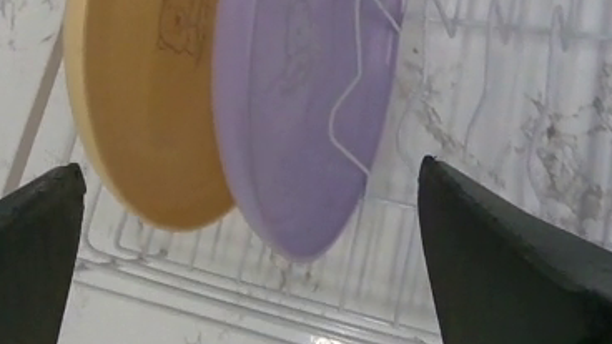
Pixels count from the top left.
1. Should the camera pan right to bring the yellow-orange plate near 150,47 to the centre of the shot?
no
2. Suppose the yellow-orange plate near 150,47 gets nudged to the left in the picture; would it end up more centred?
no
